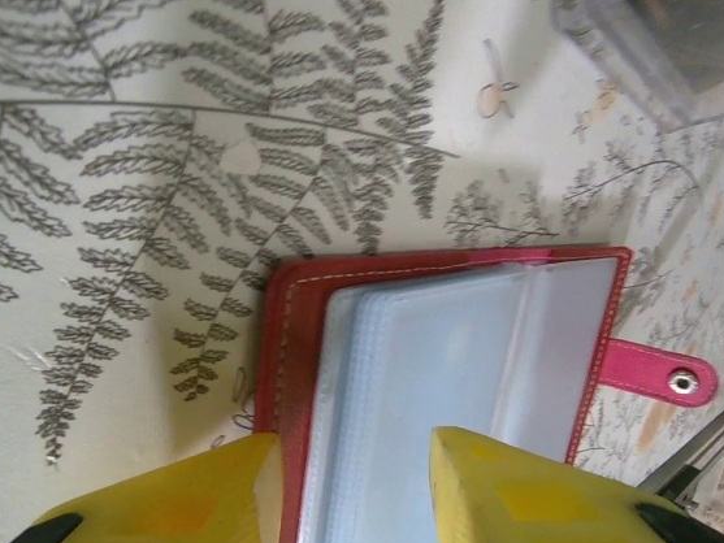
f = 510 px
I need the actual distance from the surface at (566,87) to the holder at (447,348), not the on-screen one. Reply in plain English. From the surface at (566,87) to the holder at (447,348) it is 0.084 m.
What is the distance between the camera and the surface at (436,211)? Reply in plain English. The distance between the camera and the surface at (436,211) comes out to 0.120 m.
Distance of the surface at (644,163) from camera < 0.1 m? No.
